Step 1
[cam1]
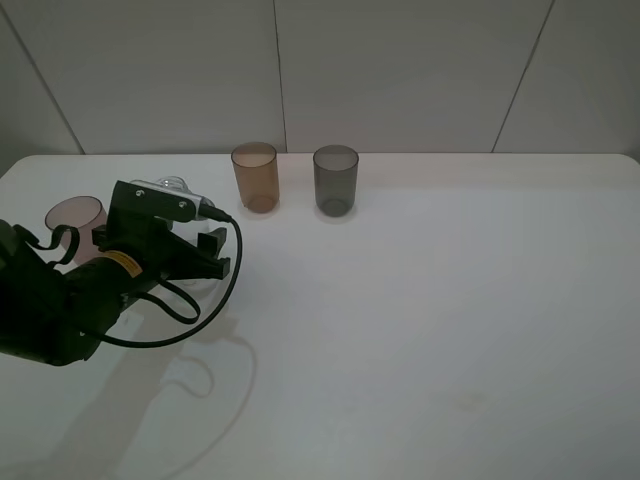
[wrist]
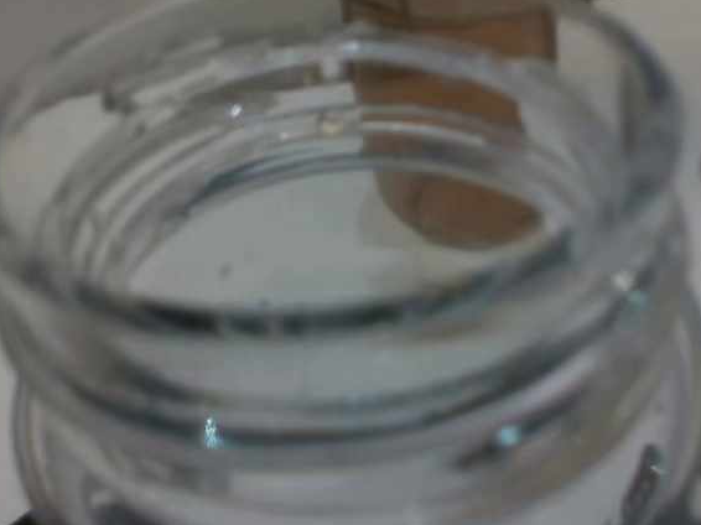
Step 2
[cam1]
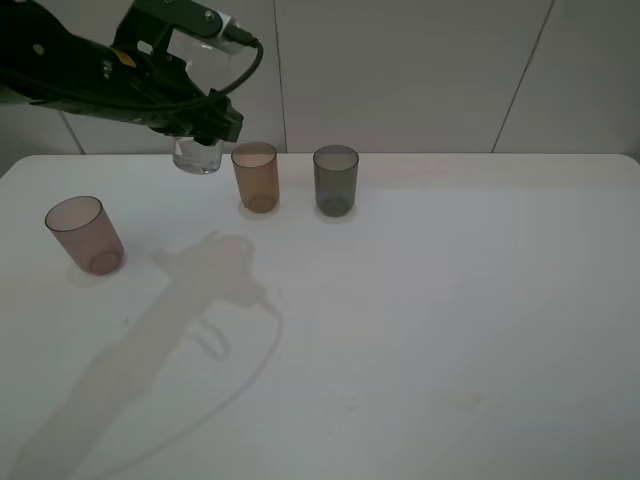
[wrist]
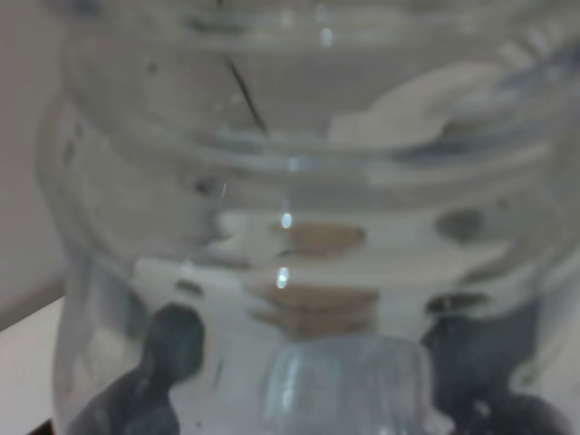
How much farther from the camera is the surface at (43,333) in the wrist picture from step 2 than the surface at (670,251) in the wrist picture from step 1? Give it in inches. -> 5.0 inches
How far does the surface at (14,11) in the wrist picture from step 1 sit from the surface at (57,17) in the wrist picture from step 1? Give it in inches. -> 0.7 inches
